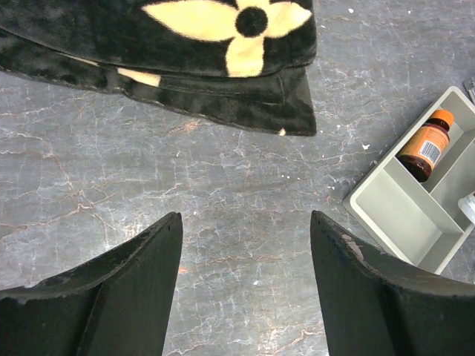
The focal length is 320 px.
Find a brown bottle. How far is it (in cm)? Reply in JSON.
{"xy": [420, 153], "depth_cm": 39.0}
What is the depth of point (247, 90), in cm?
38.6
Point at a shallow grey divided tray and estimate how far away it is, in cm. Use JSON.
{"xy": [407, 211], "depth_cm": 42.2}
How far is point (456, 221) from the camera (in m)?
0.42
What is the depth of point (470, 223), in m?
0.40
